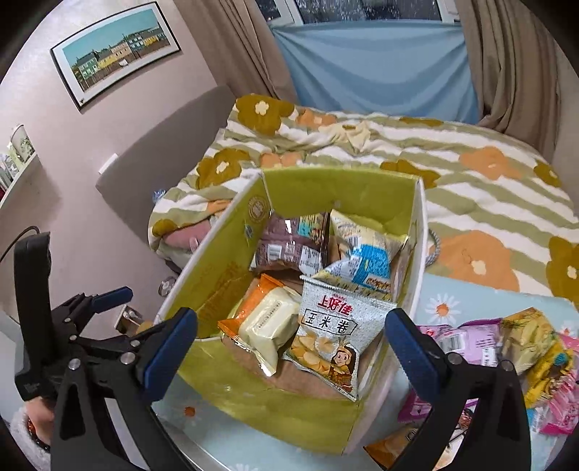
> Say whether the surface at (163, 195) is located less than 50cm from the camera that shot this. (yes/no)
no
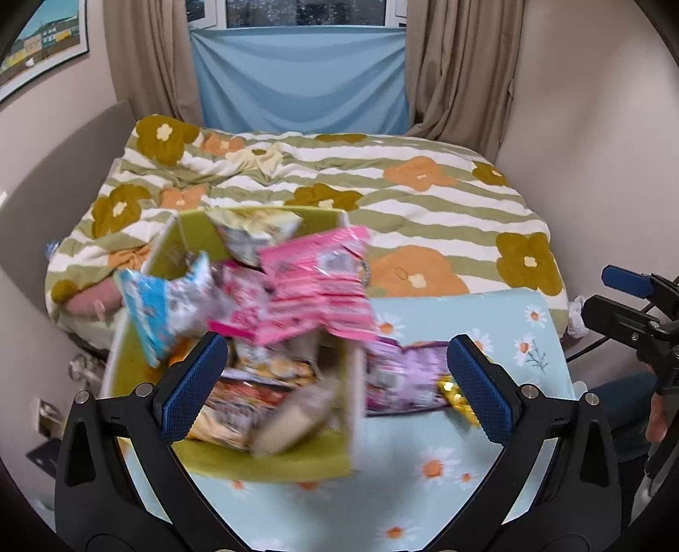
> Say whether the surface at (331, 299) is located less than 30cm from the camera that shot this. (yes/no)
yes
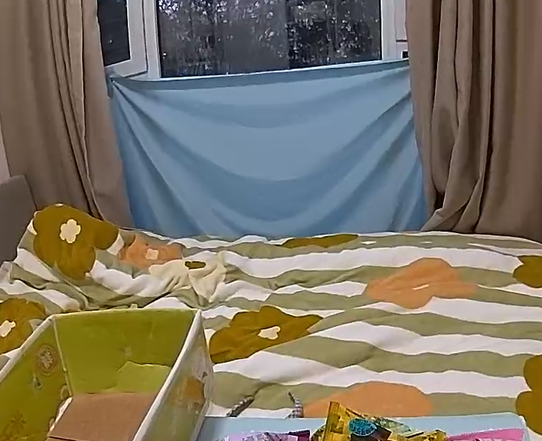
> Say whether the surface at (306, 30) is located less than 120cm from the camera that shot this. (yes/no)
no
